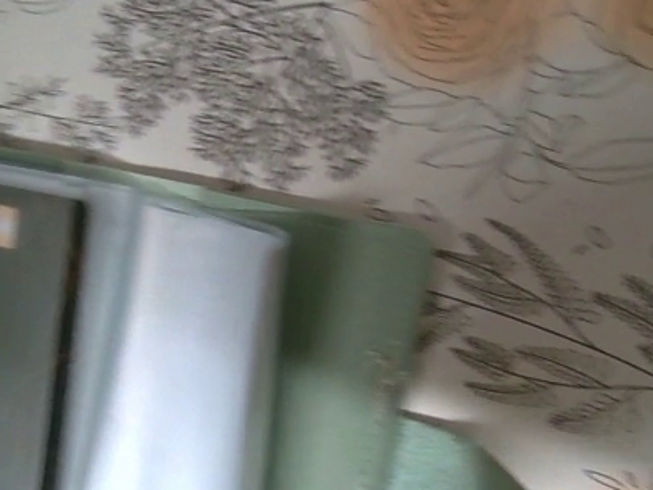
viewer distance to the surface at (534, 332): 13.3cm
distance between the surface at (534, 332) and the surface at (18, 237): 12.8cm
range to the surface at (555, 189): 13.3cm
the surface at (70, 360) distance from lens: 15.8cm
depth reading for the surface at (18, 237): 16.0cm
